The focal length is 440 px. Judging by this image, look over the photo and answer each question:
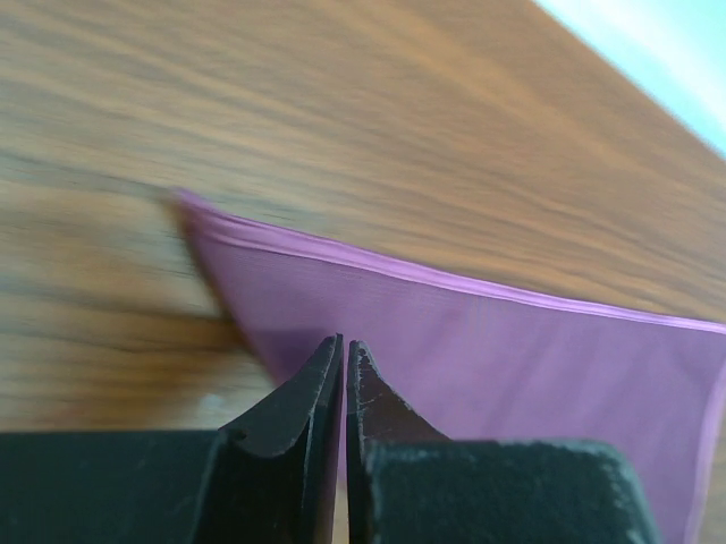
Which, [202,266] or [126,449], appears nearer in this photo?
[126,449]

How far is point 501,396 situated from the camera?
0.23 meters

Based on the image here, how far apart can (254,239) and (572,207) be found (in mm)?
183

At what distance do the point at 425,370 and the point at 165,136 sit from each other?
141 mm

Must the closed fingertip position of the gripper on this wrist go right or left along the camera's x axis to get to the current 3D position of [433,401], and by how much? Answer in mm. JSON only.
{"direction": "right", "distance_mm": 38}

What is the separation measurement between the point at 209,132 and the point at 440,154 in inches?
3.86

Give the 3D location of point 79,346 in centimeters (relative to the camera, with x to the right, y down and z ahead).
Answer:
(-8.6, 2.1, 13.0)

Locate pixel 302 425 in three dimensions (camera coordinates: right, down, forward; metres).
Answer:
(-0.012, 0.027, 0.079)

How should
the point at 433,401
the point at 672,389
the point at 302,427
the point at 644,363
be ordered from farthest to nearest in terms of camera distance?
the point at 672,389 > the point at 644,363 > the point at 433,401 > the point at 302,427

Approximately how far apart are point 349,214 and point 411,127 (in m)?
0.05

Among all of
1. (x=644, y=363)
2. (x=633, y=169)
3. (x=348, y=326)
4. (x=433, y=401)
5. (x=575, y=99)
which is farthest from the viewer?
(x=644, y=363)

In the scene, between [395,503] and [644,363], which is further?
[644,363]

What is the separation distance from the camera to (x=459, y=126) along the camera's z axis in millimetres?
198

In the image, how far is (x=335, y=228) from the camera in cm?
17.0

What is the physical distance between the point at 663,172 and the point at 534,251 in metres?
0.14

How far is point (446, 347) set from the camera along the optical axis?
0.21 m

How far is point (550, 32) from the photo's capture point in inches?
8.81

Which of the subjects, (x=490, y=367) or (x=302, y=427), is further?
(x=490, y=367)

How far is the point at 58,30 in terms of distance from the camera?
0.12 metres

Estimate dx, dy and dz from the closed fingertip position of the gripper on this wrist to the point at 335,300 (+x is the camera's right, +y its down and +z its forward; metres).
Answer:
(-0.006, -0.015, 0.025)

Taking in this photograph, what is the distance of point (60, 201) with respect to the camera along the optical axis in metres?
0.12

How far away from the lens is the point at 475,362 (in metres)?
0.22

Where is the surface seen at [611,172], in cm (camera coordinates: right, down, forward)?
(14.7, -6.3, 26.7)

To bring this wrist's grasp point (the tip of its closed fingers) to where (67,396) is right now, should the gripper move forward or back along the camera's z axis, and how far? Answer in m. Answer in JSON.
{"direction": "back", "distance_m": 0.019}

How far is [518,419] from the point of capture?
24.4cm

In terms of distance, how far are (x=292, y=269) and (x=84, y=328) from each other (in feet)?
0.22

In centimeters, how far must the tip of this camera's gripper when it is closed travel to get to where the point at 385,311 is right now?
4.2
